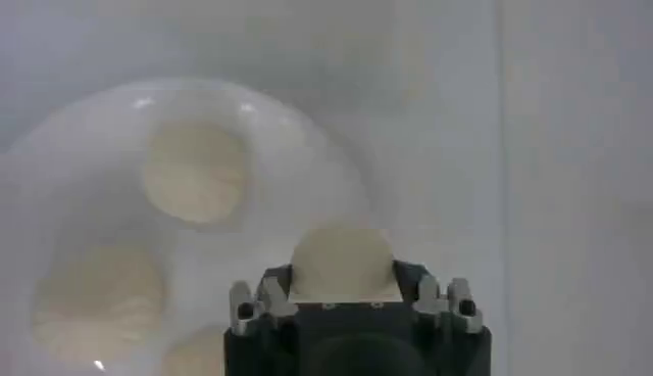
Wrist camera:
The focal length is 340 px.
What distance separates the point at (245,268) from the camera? 281 millimetres
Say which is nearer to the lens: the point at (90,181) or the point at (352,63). The point at (90,181)
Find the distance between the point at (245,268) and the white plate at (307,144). 116 millimetres
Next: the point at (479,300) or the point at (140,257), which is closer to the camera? The point at (140,257)
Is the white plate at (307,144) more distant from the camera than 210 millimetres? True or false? True
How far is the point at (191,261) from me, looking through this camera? 267 millimetres
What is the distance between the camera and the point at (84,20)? 247 millimetres
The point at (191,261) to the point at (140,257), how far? 36 millimetres
